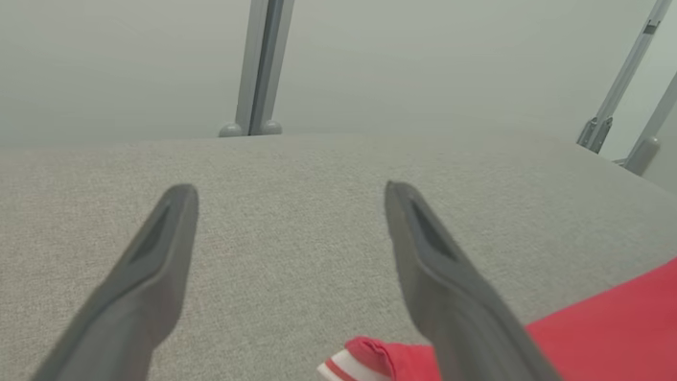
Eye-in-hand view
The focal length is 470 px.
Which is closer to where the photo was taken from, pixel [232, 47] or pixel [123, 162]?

pixel [123, 162]

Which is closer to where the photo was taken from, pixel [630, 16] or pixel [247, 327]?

pixel [247, 327]

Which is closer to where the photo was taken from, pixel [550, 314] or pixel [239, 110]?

pixel [550, 314]

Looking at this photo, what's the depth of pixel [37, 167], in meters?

0.336 metres

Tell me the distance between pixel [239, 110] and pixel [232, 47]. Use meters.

0.108 metres

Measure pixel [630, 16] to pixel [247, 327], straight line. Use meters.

1.224 metres

